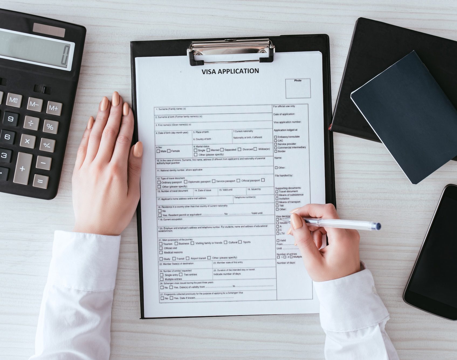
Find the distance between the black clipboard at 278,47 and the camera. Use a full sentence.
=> Relative to the camera, the black clipboard at 278,47 sits at a depth of 51.6 cm.
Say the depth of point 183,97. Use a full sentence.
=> The camera sees point 183,97 at a depth of 51.8 cm.
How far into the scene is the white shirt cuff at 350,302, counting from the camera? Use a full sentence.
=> The camera is separated from the white shirt cuff at 350,302 by 48.7 cm.
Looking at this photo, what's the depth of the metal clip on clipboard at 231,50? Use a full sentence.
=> Measured from the camera, the metal clip on clipboard at 231,50 is 50.9 cm away.
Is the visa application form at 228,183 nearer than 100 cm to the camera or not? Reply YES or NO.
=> YES
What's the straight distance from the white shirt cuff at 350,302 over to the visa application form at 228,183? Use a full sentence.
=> As the crow flies, the white shirt cuff at 350,302 to the visa application form at 228,183 is 19.1 cm.
